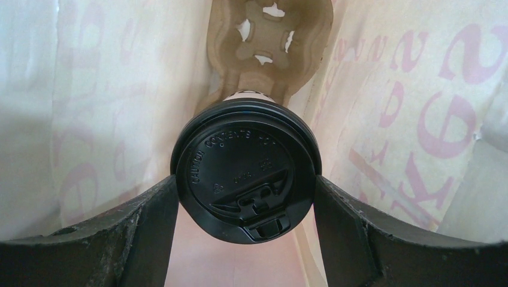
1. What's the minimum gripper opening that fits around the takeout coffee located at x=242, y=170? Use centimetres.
Roughly 7.5 cm
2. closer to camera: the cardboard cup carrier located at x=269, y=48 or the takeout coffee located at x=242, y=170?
The takeout coffee
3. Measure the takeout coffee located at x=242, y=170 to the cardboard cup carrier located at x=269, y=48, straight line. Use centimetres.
Roughly 13.4 cm
